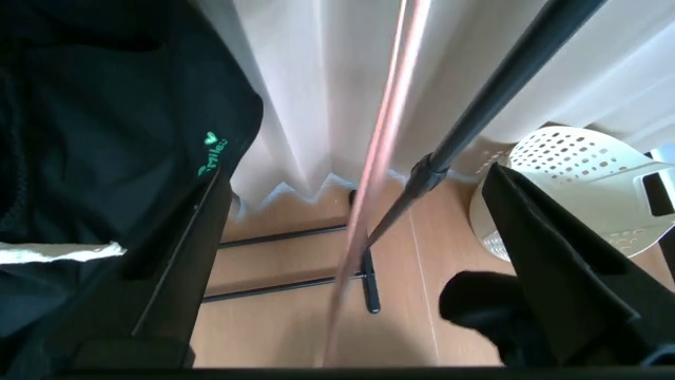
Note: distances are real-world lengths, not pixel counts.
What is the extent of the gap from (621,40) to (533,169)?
68.1 cm

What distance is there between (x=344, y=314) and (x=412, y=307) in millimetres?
218

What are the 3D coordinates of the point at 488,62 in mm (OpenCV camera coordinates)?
(260, -212, 575)

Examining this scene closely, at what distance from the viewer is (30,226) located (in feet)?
0.753

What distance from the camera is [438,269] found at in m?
1.125

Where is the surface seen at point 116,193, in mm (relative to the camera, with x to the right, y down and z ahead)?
(-188, 4, 298)

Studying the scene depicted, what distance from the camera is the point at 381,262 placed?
1.128 meters

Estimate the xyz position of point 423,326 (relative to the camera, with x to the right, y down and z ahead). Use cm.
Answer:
(28.1, 42.9, 107.5)

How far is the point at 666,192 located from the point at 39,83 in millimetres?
1287

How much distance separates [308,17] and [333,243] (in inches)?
31.52

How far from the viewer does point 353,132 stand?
0.780 metres

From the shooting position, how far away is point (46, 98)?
0.222 m

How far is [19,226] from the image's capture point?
0.716 feet

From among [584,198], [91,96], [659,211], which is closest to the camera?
[91,96]

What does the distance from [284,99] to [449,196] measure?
2.702 feet

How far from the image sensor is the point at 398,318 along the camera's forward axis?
1.080m

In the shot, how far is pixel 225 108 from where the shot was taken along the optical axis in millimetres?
492

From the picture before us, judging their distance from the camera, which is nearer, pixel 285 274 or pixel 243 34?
pixel 243 34

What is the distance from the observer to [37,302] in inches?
10.44

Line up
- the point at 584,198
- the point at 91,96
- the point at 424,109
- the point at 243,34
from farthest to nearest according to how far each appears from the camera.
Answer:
the point at 584,198
the point at 424,109
the point at 243,34
the point at 91,96

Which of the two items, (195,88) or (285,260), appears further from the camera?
(285,260)

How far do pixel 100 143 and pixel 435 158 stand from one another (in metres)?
0.284

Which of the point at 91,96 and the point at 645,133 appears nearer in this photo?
the point at 91,96
